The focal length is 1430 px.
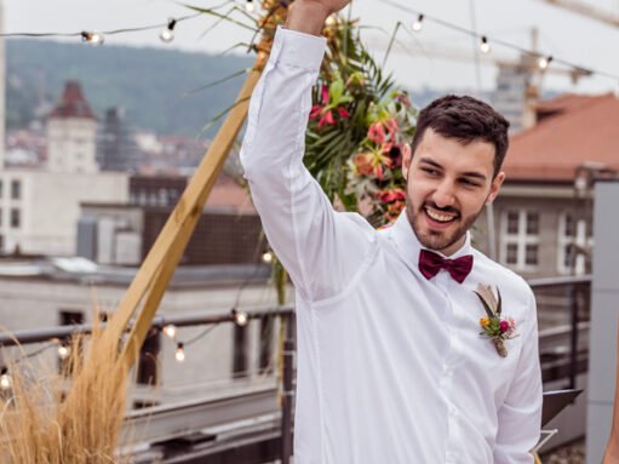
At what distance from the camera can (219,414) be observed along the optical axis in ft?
20.8

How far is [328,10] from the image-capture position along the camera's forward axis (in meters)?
2.14

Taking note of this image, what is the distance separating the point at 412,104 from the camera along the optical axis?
4.57 meters

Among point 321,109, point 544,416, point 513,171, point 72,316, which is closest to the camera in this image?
point 544,416

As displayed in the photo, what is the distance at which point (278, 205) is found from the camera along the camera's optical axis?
218 centimetres

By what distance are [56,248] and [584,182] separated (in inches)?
1742

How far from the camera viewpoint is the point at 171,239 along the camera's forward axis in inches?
187

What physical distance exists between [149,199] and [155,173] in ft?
11.2

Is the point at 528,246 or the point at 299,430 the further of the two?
the point at 528,246

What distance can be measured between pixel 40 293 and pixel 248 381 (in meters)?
36.7

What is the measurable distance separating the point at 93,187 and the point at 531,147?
34.0m

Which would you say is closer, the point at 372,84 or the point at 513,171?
the point at 372,84

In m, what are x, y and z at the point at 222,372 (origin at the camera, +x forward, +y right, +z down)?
(35.84, -2.17, 3.51)

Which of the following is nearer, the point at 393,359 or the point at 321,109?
the point at 393,359

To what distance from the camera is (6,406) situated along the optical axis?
152 inches

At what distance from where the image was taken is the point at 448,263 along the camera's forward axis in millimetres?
2342

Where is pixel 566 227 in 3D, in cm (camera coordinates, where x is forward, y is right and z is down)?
(3335, 601, -12)

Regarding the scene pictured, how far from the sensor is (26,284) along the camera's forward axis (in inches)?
1676

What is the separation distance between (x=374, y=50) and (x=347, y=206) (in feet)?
1.77

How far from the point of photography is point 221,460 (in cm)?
563

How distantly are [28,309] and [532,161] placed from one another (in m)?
17.0

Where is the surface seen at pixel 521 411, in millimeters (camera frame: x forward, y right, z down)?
(2487, 371, 314)

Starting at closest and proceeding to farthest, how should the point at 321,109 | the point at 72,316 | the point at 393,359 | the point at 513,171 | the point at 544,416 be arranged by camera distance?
the point at 393,359
the point at 544,416
the point at 321,109
the point at 72,316
the point at 513,171
